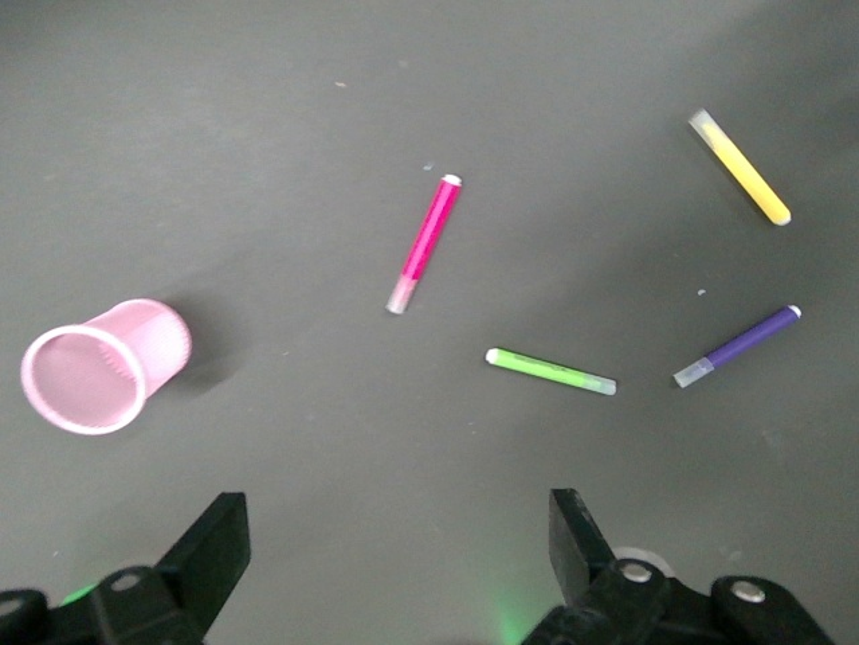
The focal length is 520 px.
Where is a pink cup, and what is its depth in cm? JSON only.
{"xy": [90, 375], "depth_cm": 46.2}
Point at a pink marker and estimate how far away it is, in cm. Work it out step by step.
Pixel: (448, 187)
Edges: (395, 312), (454, 176)
Apparent span = √((454 - 395)² + (312 - 176)²) = 148 px
Actual span ≈ 13.4 cm
Depth = focal length · actual span / apparent span = 520 · 13.4 / 148 = 47.1 cm
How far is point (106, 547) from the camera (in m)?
0.559
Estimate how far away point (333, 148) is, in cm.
45.0
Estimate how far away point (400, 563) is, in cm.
58.1
